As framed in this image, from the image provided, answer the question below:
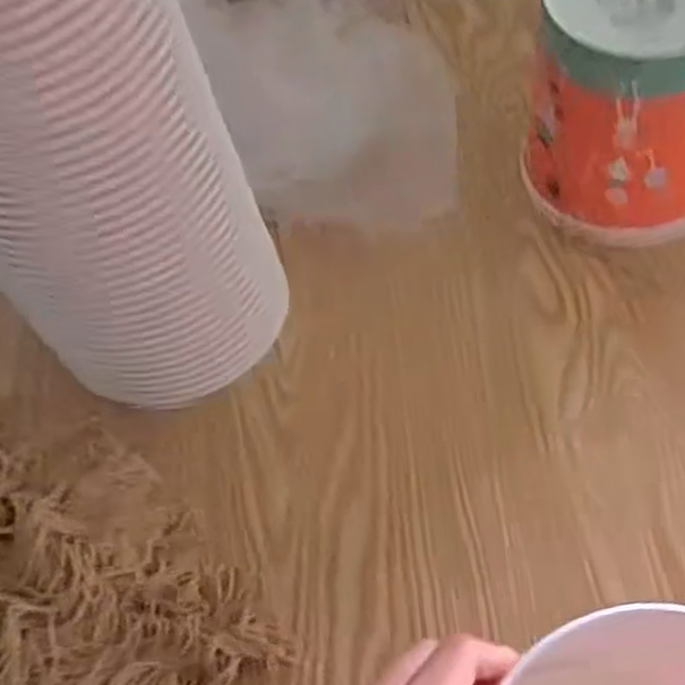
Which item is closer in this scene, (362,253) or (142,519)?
(142,519)

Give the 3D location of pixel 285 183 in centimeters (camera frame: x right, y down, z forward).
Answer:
(-3.4, -10.8, 67.4)

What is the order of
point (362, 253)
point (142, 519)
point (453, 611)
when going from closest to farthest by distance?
point (453, 611) → point (142, 519) → point (362, 253)

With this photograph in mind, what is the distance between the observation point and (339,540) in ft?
1.77

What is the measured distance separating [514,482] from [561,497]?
0.105ft

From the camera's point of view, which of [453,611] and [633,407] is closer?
[453,611]

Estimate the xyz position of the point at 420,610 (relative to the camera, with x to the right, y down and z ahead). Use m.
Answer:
(0.045, 0.160, 0.499)

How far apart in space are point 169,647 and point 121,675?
0.03 metres

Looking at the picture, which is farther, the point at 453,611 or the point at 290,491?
the point at 290,491

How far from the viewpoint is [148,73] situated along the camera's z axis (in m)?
0.56

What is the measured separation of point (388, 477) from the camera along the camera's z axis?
22.14 inches

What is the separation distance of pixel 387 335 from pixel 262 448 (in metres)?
0.12

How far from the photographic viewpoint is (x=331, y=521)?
550mm

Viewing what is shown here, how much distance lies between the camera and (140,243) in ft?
1.89

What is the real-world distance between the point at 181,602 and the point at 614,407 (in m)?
0.30

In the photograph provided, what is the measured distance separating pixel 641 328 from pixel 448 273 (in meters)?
0.15

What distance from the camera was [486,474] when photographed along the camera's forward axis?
0.55 meters

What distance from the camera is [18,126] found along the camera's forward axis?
51.7cm

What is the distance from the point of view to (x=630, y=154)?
1.927 ft

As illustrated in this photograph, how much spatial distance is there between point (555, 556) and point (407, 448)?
0.410ft

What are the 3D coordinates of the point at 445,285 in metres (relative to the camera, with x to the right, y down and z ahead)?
(0.078, -0.039, 0.647)

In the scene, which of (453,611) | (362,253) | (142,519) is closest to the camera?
(453,611)

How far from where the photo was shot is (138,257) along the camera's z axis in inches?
22.79
